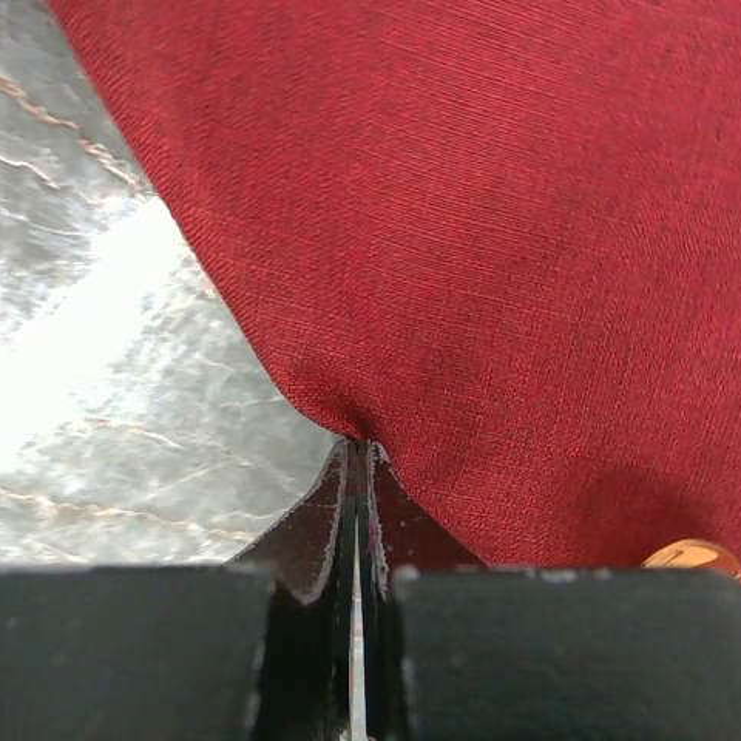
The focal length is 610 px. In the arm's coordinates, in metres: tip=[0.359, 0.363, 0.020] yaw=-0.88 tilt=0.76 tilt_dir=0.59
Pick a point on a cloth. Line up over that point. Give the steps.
Cloth: at (534, 246)
Spot straight below the gripper: (357, 453)
Offset right in the picture ≈ 0.043 m
Offset up in the picture ≈ 0.052 m
Picture right, in the arm's axes = (cos(yaw), sin(yaw)) = (cos(-0.88), sin(-0.88)) = (0.637, -0.771)
Picture up, in the arm's axes = (-sin(yaw), cos(yaw)) = (0.771, 0.637)
Move = offset right · picture right + offset up · picture up = 0.043 · (0.637, -0.771) + 0.052 · (0.771, 0.637) = (0.067, 0.000) m
Target = tip + move = (0.359, 0.363) + (0.067, 0.000) = (0.426, 0.363) m
Length of the move = √(0.067² + 0.000²) = 0.067 m
Already lined up (within 0.02 m)? 0.067 ≥ 0.02, so no
